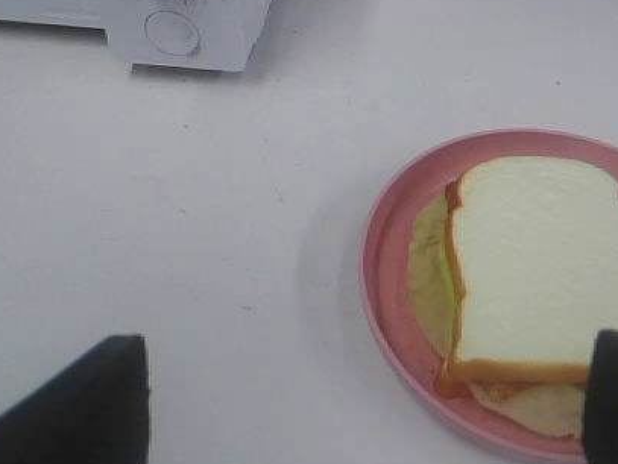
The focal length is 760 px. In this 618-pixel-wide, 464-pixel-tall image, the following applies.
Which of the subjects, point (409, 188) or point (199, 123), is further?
point (199, 123)

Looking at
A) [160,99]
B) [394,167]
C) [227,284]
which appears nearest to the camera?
[227,284]

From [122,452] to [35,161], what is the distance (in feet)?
1.398

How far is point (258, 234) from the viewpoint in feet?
1.502

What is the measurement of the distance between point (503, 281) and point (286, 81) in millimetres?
249

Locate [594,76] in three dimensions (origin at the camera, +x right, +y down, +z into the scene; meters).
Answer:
(0.209, -0.114, 0.540)

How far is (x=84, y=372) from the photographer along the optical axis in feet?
0.340

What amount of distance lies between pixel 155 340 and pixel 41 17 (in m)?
0.253

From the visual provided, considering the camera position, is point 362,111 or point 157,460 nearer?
point 157,460

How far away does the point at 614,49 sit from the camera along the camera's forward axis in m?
0.560

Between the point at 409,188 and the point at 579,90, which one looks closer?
the point at 409,188

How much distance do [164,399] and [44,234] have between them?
137 mm

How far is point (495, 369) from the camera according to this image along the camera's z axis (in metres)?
0.349

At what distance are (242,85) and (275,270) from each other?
166 mm

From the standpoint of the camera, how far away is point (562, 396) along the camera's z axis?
1.184ft

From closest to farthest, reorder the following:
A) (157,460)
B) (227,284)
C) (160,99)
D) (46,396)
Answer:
1. (46,396)
2. (157,460)
3. (227,284)
4. (160,99)

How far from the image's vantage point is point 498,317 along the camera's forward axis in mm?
358

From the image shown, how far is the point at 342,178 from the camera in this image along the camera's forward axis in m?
0.484

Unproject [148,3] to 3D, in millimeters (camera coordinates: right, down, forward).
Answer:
(-103, -147, 492)

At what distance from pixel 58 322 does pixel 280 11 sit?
1.003ft

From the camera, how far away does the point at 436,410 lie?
364mm

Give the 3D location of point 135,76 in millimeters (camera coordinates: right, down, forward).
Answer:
(-124, -112, 554)

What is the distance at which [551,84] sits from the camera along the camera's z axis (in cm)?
53.6
